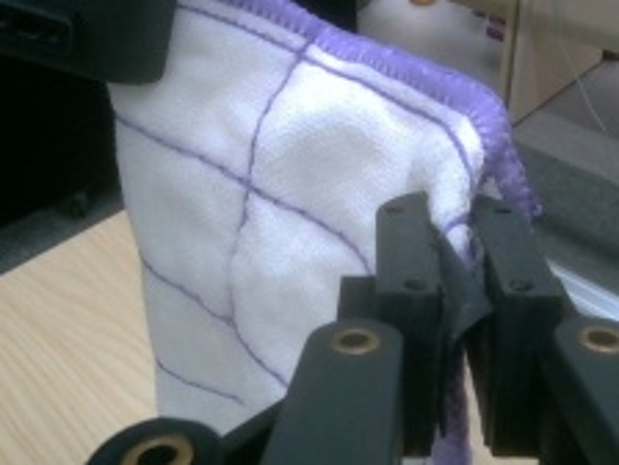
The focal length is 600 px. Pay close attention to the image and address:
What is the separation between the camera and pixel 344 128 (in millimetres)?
122

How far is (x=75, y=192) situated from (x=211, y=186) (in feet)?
4.789

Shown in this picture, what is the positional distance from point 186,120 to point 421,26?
2.334 metres

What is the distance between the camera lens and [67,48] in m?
0.137

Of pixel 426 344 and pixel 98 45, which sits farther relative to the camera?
pixel 98 45

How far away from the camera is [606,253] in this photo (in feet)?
4.382

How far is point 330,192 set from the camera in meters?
0.128

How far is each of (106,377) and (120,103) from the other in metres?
0.376

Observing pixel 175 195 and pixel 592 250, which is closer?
pixel 175 195

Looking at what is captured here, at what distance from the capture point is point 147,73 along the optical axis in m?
0.142

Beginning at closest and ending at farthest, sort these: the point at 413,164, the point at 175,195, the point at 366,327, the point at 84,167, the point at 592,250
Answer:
the point at 366,327, the point at 413,164, the point at 175,195, the point at 592,250, the point at 84,167

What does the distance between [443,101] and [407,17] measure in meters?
2.427

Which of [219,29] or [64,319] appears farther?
[64,319]

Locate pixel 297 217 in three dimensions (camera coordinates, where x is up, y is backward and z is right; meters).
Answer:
(0.004, -0.136, -0.002)

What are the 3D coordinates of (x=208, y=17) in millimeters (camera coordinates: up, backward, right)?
(48, -134, -22)

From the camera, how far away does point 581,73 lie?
1866mm

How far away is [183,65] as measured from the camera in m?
0.142

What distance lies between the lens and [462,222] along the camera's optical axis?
0.323 feet

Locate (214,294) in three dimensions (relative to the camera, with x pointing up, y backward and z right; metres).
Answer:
(-0.016, -0.166, -0.025)

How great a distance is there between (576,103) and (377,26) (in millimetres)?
880

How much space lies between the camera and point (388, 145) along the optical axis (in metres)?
0.118

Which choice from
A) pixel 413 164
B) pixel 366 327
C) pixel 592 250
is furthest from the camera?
pixel 592 250

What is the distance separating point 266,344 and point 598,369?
0.108 m
